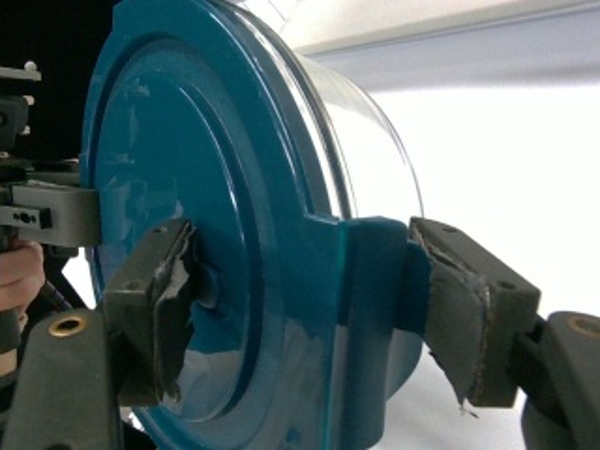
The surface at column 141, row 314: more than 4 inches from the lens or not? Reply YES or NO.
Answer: NO.
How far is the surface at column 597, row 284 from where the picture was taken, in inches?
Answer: About 6.1 inches.
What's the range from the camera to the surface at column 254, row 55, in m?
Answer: It's roughly 0.081 meters from the lens.
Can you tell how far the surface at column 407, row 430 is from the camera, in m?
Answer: Estimated at 0.166 meters.
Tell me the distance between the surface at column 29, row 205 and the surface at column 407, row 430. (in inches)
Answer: Around 7.2 inches, point to point.
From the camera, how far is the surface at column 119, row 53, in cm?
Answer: 13.8 centimeters, roughly.
